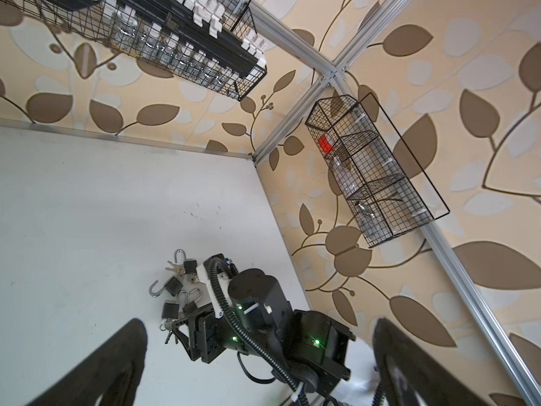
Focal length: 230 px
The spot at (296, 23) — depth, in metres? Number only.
0.555
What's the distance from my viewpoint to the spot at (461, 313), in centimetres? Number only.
54.3
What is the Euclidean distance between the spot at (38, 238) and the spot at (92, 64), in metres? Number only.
0.337
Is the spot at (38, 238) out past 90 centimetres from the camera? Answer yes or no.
no
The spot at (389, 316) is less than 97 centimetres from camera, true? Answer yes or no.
yes
